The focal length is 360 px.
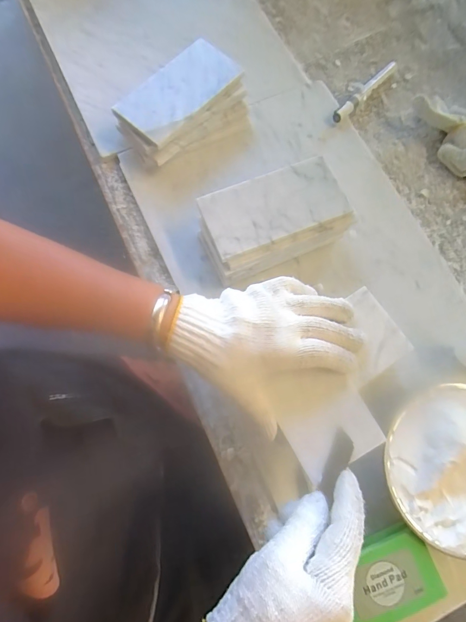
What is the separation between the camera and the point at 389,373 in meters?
0.391

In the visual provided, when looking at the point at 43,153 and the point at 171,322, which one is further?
the point at 43,153

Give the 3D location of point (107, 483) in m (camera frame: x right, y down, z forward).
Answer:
(-0.126, 0.175, 0.352)

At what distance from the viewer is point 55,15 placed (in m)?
0.521

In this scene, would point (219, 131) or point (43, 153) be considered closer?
point (219, 131)

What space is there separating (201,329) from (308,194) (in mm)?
206

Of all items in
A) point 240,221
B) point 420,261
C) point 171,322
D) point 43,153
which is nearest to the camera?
point 171,322

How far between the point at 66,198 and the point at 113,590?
4.237 ft

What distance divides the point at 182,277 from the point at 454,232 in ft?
1.125

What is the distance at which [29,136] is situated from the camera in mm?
1232

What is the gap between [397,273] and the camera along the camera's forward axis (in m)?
0.426

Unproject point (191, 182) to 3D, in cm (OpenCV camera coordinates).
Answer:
(-5.1, -15.9, 45.7)

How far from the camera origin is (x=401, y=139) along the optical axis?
19.48 inches

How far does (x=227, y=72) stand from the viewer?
0.447 metres

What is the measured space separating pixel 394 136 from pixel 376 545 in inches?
19.39

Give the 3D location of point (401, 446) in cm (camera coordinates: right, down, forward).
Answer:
(15.6, 12.6, 32.3)

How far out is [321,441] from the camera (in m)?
0.299

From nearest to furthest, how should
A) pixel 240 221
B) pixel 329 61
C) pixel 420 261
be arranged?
pixel 240 221, pixel 420 261, pixel 329 61

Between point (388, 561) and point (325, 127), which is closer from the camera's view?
point (388, 561)

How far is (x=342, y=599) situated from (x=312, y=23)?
0.709 m

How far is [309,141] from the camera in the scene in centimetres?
48.1

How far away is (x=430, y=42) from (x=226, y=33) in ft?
0.997

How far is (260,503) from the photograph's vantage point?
0.349 m
